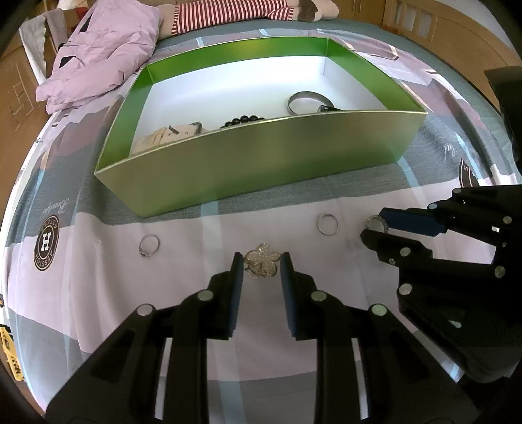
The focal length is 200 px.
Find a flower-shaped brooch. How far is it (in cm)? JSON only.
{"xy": [263, 263], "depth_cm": 11.8}
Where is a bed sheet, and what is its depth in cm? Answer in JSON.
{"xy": [98, 294], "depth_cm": 11.5}
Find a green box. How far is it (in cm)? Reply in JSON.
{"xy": [261, 160], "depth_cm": 13.5}
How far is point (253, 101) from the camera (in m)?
0.230
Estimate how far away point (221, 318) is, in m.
0.069
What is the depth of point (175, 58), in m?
0.195
